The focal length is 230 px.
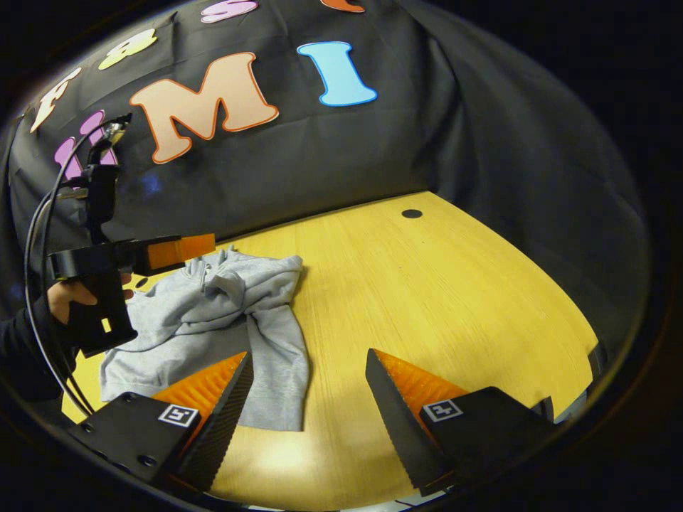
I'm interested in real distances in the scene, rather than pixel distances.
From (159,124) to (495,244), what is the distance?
0.889 m

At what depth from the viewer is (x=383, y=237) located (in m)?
0.507

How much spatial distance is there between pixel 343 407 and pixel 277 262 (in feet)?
0.985

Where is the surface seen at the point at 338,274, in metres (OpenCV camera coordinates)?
(-0.005, 0.039, 0.428)

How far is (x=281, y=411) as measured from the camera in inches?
8.10

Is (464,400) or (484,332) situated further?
(484,332)

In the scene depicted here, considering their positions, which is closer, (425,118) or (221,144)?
(221,144)

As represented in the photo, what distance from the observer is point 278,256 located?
20.67 inches

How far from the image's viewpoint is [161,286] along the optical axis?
468 millimetres

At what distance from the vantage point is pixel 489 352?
0.229 meters

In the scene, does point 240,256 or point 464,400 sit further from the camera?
point 240,256

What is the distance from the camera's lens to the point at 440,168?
0.654 m

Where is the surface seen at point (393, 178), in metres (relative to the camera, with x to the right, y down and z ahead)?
(0.163, -0.265, 0.645)

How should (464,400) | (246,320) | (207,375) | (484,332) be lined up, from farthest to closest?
(246,320), (484,332), (207,375), (464,400)

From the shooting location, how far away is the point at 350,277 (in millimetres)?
413

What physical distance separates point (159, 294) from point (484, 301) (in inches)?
28.49

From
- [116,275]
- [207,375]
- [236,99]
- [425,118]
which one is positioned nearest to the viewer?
[207,375]

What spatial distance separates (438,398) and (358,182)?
25.05 inches

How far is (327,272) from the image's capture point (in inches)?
17.26

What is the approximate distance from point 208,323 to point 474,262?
48.9cm

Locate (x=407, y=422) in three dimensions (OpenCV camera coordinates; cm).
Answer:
(3.2, 7.8, 6.9)

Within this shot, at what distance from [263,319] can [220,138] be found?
53.3cm

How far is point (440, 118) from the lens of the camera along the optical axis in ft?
1.814
